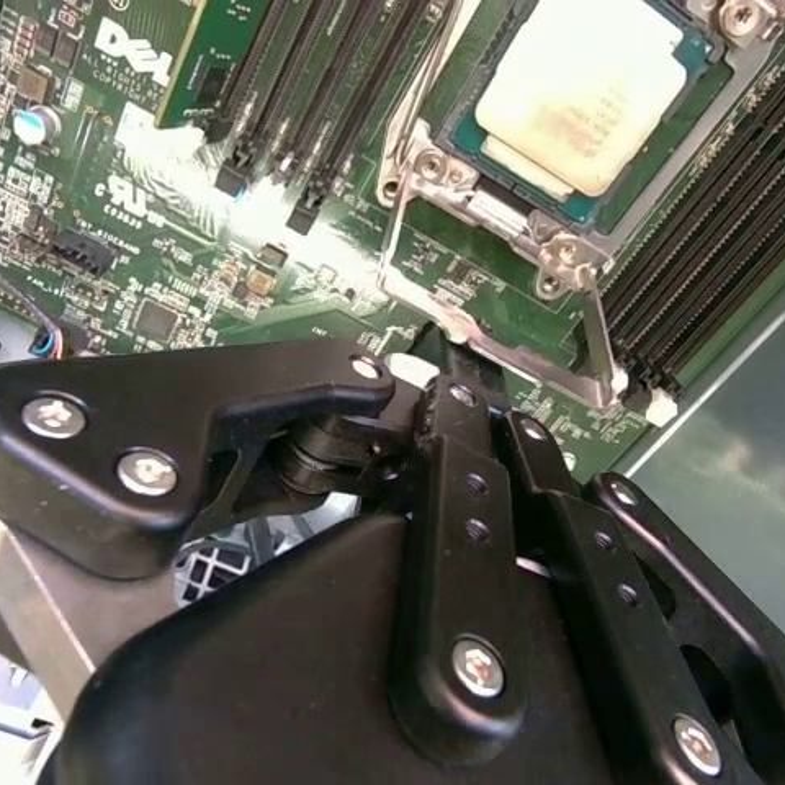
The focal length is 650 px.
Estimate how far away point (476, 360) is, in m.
0.15
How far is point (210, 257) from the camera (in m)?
0.20
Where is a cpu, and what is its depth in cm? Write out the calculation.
Pixel: (586, 98)
Edge pixels: (512, 42), (649, 134)
Size in pixels = √((649 - 512)² + (134 - 42)²) = 165 px
True size ≈ 4.3 cm
Depth = focal length · true size / size in pixels = 650 · 4.3 / 165 = 16.9 cm
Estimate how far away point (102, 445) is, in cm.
7.0
